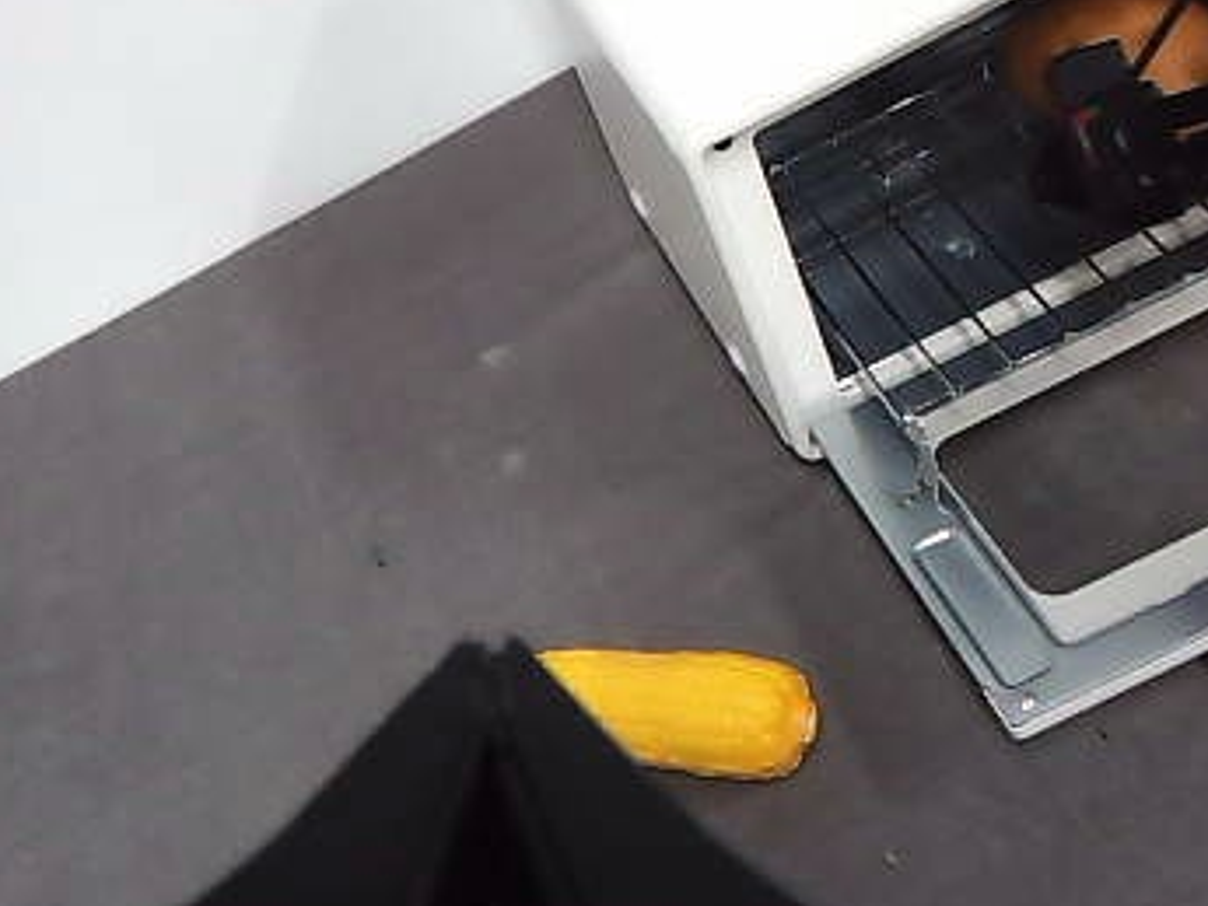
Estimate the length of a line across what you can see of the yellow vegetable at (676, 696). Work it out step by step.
Real size ≈ 4.3 cm
Opposite edges: (675, 769), (678, 650)
Size in pixels = √((678 - 675)² + (769 - 650)²) = 119 px
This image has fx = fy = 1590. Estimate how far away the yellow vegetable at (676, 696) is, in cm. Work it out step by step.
Depth = focal length × real size / size in pixels = 1590 × 4.3 / 119 = 57.5 cm
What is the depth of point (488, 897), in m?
0.111
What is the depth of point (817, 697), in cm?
60.4
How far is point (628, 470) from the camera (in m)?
0.715
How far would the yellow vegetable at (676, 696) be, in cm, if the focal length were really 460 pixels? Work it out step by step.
Depth = focal length × real size / size in pixels = 460 × 4.3 / 119 = 16.6 cm
